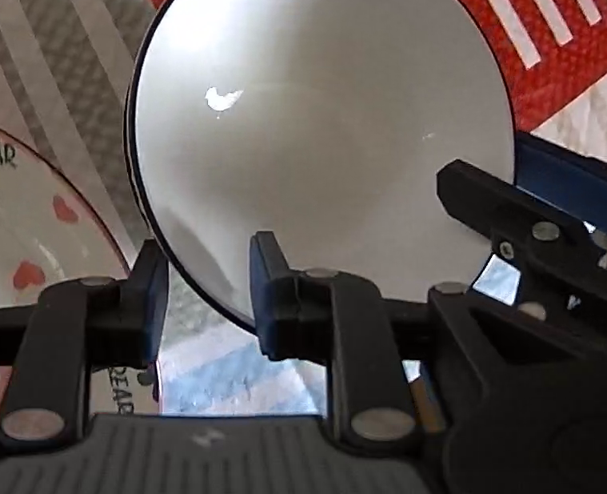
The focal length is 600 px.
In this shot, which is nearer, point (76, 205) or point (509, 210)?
point (509, 210)

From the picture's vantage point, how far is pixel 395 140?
0.19 m

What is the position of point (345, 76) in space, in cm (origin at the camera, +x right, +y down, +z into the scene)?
(1.4, -5.3, 18.4)

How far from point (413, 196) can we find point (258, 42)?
69 mm

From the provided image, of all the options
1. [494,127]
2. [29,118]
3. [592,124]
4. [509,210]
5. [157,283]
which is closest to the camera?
[157,283]

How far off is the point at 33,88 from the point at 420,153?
161 millimetres

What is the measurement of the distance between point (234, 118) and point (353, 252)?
0.06 m

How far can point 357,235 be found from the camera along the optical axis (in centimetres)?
18.9

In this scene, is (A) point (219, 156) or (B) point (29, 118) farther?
(B) point (29, 118)

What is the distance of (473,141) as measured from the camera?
182 mm

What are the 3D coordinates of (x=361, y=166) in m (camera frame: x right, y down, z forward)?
(0.019, -0.026, 0.193)

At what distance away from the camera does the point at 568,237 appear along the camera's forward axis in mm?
141

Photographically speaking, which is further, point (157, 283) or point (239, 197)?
point (239, 197)

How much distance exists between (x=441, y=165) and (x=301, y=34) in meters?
0.06

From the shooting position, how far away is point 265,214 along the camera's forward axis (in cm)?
17.9

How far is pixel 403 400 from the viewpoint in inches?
2.74

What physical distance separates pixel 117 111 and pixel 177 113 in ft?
0.33

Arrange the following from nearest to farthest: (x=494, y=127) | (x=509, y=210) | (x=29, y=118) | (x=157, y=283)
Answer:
(x=157, y=283)
(x=509, y=210)
(x=494, y=127)
(x=29, y=118)

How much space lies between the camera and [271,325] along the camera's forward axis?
109mm

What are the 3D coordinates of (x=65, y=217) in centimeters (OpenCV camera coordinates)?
(-8.0, -0.8, 19.2)

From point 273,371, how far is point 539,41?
0.23 m

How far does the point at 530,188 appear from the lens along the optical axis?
0.596 ft

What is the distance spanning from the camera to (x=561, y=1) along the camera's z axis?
31.2 cm
